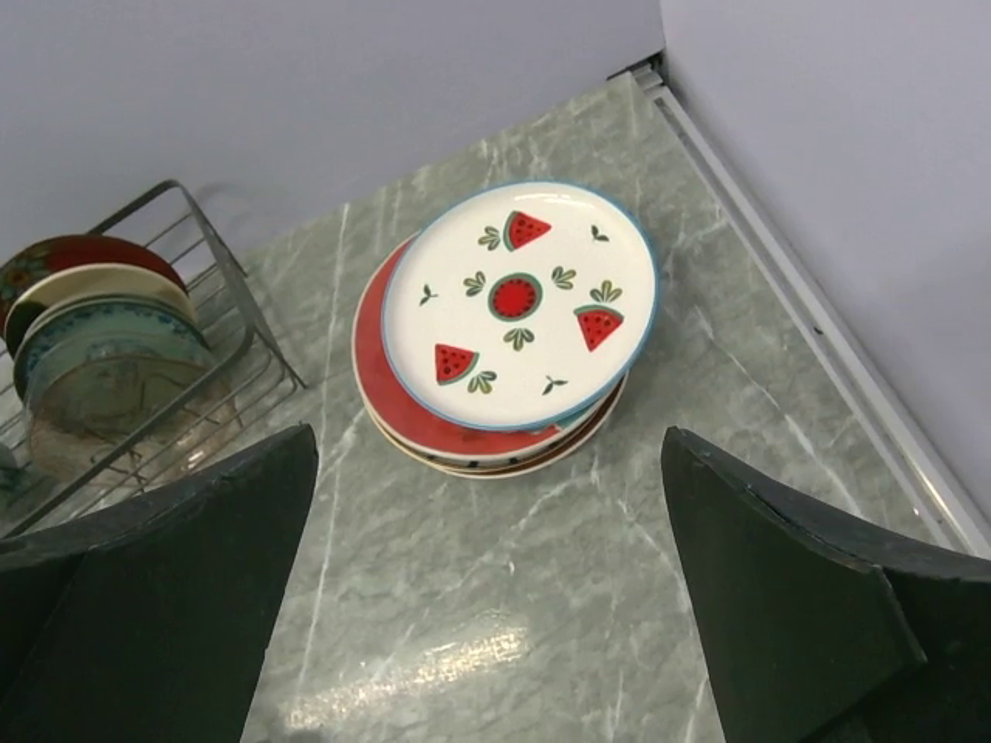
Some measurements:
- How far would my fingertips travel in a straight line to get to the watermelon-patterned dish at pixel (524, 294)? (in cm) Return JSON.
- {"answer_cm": 31.4}
